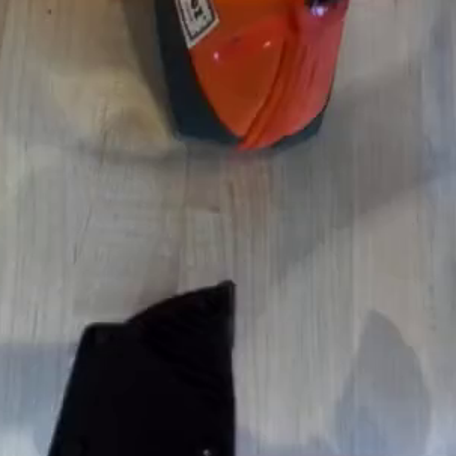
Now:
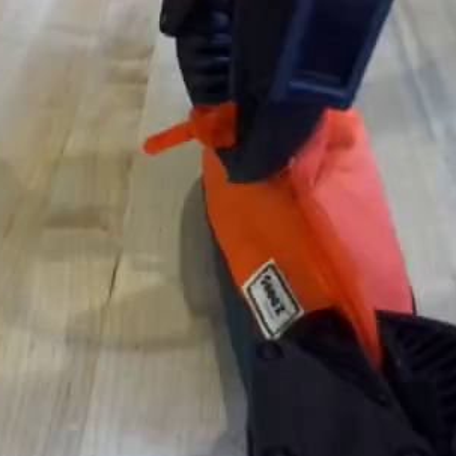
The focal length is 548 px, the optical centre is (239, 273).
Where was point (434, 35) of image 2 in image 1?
out of view
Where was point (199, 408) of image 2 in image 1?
[111, 108]
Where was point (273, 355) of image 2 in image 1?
on the gripper
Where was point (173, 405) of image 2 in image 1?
[85, 102]
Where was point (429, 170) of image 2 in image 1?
out of view
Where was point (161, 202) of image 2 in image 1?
out of view
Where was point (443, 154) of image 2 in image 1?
out of view
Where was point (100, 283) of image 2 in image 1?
out of view
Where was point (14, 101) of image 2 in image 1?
out of view
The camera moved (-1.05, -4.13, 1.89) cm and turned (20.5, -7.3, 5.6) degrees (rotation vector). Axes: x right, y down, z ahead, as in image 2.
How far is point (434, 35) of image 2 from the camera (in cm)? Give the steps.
Same point in image 1: out of view, so can't triangulate
Estimated depth: about 48.5 cm
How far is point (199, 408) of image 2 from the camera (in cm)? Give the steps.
Same point in image 1: (111, 108)
Lens distortion: small
With the camera's turn undone = (111, 108) rotated by (-20.5, 7.3, -5.6) degrees = (182, 319)
Disparity in y = 319 - 408 = -89 px
Pixels from centre = 319 - 273 = 46 px
Depth = (focal length * move down - pixels from centre * move ahead) / disparity = (548 * (-4.13) - 46 * 1.89) / (-89) = (-2263.24 - 86.94) / (-89) = -2350.18 / (-89) = 26.4 cm
